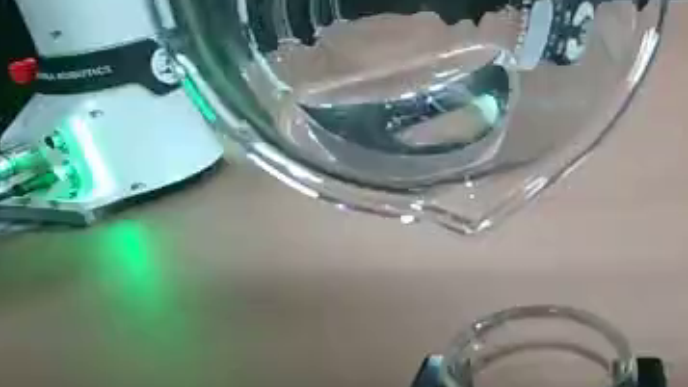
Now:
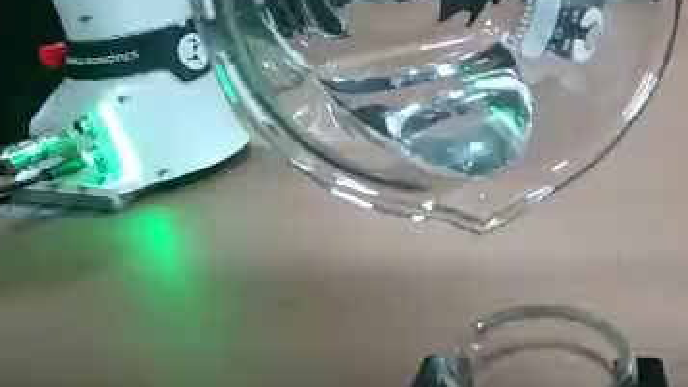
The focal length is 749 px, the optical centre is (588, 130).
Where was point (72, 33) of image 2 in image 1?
[42, 48]
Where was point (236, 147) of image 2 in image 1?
[210, 160]
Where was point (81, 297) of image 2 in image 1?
[54, 310]
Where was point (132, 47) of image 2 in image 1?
[104, 61]
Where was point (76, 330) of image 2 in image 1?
[48, 343]
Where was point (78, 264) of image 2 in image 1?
[50, 278]
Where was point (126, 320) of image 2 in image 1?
[99, 332]
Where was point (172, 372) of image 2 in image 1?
[147, 381]
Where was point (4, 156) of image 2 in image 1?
out of view
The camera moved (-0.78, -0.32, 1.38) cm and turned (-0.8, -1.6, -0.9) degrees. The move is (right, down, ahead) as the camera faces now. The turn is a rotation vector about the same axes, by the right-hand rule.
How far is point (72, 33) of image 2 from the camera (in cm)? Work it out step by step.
Same point in image 1: (42, 48)
Lens distortion: too large to triangulate
Estimated depth ≈ 66.5 cm
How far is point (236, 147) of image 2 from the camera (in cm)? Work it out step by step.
Same point in image 1: (210, 160)
Lens distortion: small
With the camera's turn undone = (210, 160) rotated by (0.8, 1.6, 0.9) degrees = (236, 144)
Shift in y = 144 - 147 = -3 px, too small to triangulate
Estimated depth ≈ 77.0 cm
